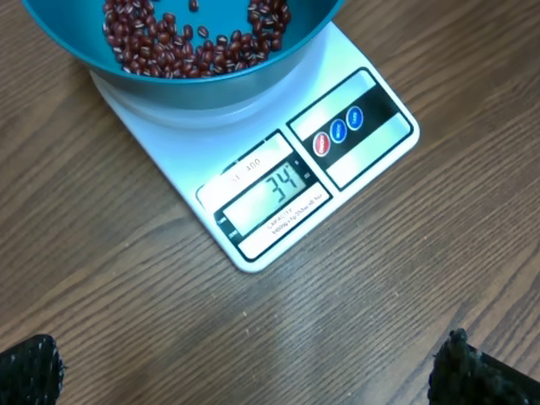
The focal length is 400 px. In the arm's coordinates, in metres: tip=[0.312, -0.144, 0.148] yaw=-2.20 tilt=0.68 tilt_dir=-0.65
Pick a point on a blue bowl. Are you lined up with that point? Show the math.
Blue bowl: at (70, 18)
Going straight down, the gripper lands at: (248, 327)
Gap right in the picture: about -0.095 m
Gap up in the picture: about 0.159 m
Picture right, in the arm's axes = (cos(yaw), sin(yaw)) = (cos(-2.20), sin(-2.20)) = (-0.589, -0.808)
Picture up, in the arm's axes = (-sin(yaw), cos(yaw)) = (0.808, -0.589)
Move = gap right * picture right + gap up * picture up = -0.095 * (-0.589, -0.808) + 0.159 * (0.808, -0.589) = (0.184, -0.017) m
Target = tip + move = (0.312, -0.144) + (0.184, -0.017) = (0.496, -0.161) m
Distance to move = sqrt(0.184^2 + (-0.017)^2) = 0.185 m
Lined up (within 0.02 m)? 0.185 >= 0.02, so no
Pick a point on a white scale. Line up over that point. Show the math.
White scale: at (267, 159)
Going straight down, the gripper lands at: (248, 327)
Gap right in the picture: about 0.011 m
Gap up in the picture: about 0.102 m
Picture right, in the arm's axes = (cos(yaw), sin(yaw)) = (cos(-2.20), sin(-2.20)) = (-0.589, -0.808)
Picture up, in the arm's axes = (-sin(yaw), cos(yaw)) = (0.808, -0.589)
Move = gap right * picture right + gap up * picture up = 0.011 * (-0.589, -0.808) + 0.102 * (0.808, -0.589) = (0.076, -0.069) m
Target = tip + move = (0.312, -0.144) + (0.076, -0.069) = (0.388, -0.213) m
Distance to move = sqrt(0.076^2 + (-0.069)^2) = 0.103 m
Lined up before the move (within 0.02 m)? 0.103 >= 0.02, so no
